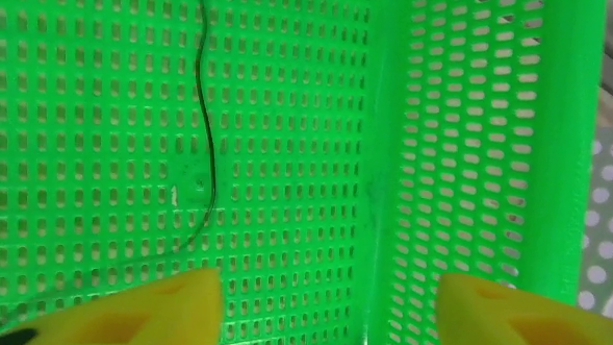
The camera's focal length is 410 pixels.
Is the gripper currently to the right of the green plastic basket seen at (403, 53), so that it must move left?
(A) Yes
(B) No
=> B
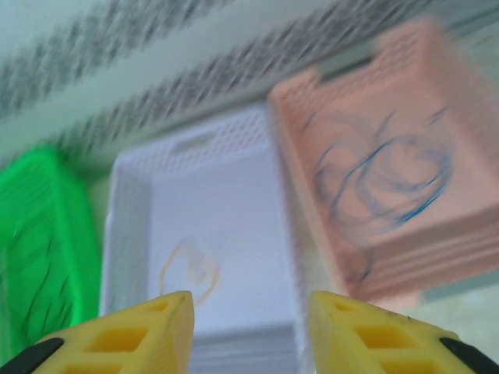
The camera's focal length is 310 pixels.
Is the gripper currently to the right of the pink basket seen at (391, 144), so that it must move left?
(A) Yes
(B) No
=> B
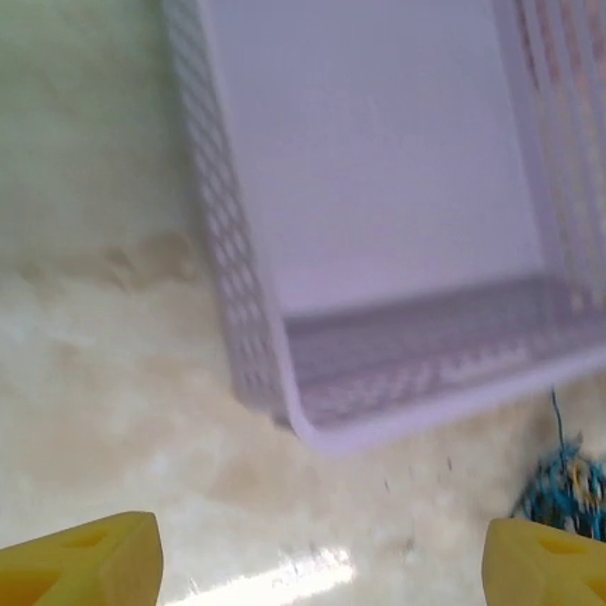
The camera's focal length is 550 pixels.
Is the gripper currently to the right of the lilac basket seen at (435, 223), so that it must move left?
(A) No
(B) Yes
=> A
